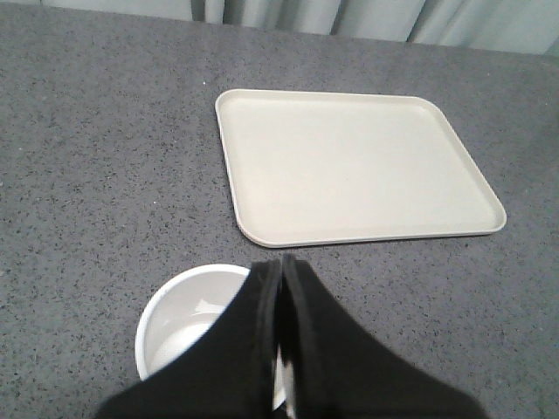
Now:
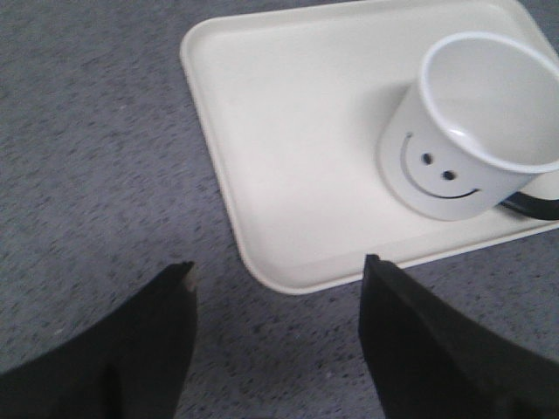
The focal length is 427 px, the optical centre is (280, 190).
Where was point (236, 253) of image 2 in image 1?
[232, 223]
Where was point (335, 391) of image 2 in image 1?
hidden
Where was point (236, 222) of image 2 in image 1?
[236, 201]
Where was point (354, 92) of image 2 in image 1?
[324, 145]
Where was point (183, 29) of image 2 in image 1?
[218, 93]
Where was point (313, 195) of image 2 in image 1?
[288, 198]
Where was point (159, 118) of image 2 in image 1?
[193, 140]
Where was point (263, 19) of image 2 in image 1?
[269, 95]
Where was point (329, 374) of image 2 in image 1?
hidden
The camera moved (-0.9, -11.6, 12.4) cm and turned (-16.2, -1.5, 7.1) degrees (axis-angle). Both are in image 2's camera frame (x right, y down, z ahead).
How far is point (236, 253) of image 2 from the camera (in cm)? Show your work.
Same point in image 1: (232, 223)
Lens distortion: small
With the camera's turn undone = (232, 223) rotated by (16.2, 1.5, -7.1) degrees = (240, 106)
Shift in y = 106 − 253 = -147 px
Pixels from centre = 106 − 190 = -84 px
Depth = (focal length × move down − pixels from centre × move ahead) ÷ shift = (427 × (-11.6) − (-84) × 12.4) ÷ (-147) = (-4953.2 − (-1041.6)) ÷ (-147) = -3911.6 ÷ (-147) = 26.6 cm
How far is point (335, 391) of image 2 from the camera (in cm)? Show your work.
Same point in image 1: hidden, so can't triangulate
Depth ≈ 24.4 cm
